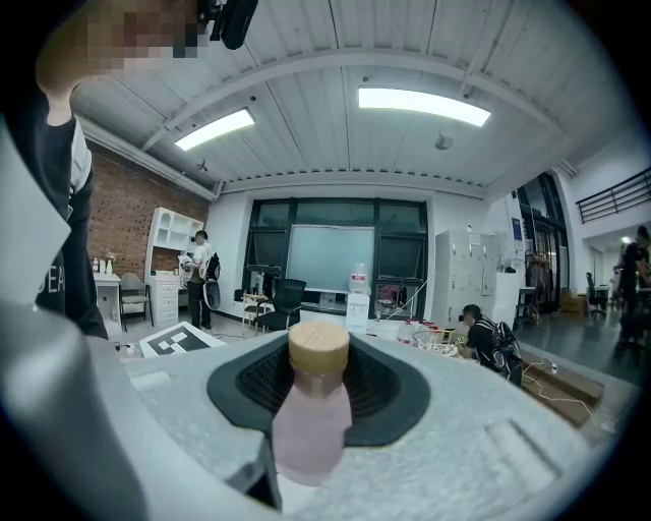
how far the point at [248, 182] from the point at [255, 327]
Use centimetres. 285.2 cm
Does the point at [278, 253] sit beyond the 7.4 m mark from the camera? no
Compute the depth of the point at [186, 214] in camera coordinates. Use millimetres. 2605 mm
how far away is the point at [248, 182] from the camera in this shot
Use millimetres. 2883 mm
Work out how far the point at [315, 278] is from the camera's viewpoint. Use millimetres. 2875 mm
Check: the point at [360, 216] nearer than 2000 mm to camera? no
